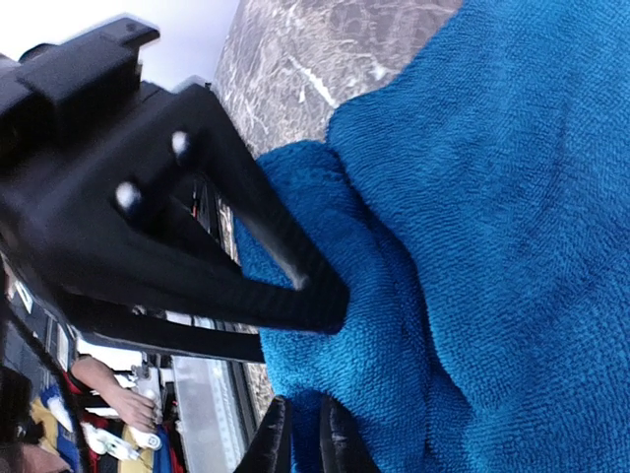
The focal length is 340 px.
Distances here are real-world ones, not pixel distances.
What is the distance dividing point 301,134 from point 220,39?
39.4cm

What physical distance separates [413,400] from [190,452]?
0.611 metres

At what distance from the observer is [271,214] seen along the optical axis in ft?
0.295

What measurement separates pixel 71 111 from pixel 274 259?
0.068 metres

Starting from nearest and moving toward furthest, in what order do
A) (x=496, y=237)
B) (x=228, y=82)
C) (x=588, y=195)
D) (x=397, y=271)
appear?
1. (x=588, y=195)
2. (x=496, y=237)
3. (x=397, y=271)
4. (x=228, y=82)

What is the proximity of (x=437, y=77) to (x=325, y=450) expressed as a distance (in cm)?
10.4

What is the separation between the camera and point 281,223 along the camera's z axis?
0.090m

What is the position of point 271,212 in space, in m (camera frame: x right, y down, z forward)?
(-0.009, -0.007, 0.090)

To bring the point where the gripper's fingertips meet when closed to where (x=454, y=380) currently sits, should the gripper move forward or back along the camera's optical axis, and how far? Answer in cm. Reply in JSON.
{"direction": "back", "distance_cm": 2.0}

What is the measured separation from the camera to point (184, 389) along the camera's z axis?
53.5 centimetres

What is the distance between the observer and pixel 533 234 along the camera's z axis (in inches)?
2.46

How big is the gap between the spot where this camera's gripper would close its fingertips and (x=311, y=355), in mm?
20

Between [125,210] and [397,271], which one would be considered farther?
[397,271]

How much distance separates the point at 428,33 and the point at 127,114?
0.104 metres

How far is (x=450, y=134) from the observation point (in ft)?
0.268

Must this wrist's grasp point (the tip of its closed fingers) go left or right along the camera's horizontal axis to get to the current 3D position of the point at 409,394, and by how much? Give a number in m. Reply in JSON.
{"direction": "right", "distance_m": 0.026}

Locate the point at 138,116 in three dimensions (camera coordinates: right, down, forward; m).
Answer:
(-0.042, -0.030, 0.074)

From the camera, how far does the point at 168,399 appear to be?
2.249 feet

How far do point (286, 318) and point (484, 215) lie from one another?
5.4 centimetres

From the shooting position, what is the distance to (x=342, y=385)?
0.081 metres

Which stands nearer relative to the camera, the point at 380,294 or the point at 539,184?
the point at 539,184

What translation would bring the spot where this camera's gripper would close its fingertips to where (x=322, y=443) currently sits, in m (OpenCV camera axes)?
(0.004, -0.001, -0.021)

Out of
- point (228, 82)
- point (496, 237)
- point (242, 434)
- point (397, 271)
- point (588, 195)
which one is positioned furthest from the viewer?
point (228, 82)

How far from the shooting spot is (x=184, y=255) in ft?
0.226

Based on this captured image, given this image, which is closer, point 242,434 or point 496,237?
point 496,237

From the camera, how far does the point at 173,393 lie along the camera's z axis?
65.5 cm

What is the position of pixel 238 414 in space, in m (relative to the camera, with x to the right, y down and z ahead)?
(-0.059, 0.156, 0.266)
